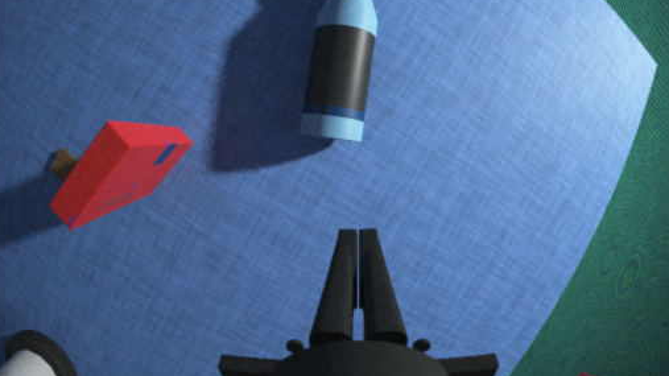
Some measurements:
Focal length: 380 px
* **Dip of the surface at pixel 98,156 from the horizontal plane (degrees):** 0
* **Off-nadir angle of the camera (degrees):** 11
